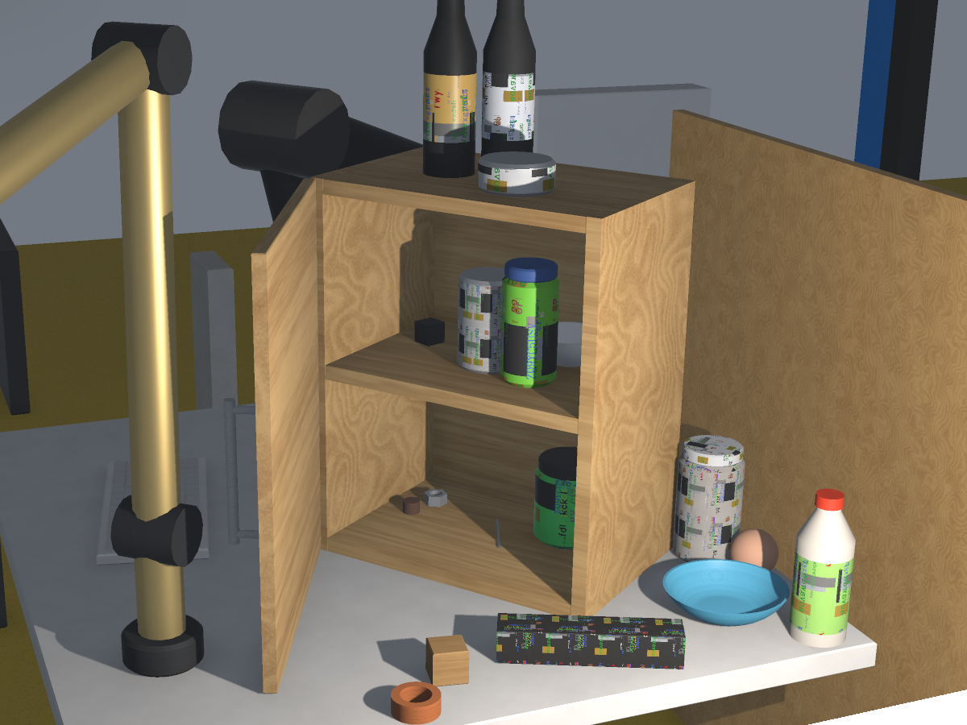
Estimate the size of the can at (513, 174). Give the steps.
Physical size ≈ 8.3 cm
Opposite edges: (478, 174), (555, 174)
Size in pixels = 555 − 478 = 77 px
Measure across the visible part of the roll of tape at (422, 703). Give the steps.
Physical size ≈ 4.8 cm
Opposite edges: (391, 703), (441, 703)
Size in pixels = 441 − 391 = 50 px
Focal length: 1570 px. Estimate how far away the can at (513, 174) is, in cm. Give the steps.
Depth = focal length × physical size / size in pixels = 1570 × 8.3 / 77 = 169.2 cm
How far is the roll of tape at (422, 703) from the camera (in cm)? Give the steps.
Depth = focal length × physical size / size in pixels = 1570 × 4.8 / 50 = 150.7 cm
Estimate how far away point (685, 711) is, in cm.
271.2
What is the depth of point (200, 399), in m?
3.812
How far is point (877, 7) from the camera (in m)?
4.757
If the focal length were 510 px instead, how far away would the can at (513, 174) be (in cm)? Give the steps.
Depth = focal length × physical size / size in pixels = 510 × 8.3 / 77 = 55.0 cm
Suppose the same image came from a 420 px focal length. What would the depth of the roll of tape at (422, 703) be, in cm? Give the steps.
Depth = focal length × physical size / size in pixels = 420 × 4.8 / 50 = 40.3 cm
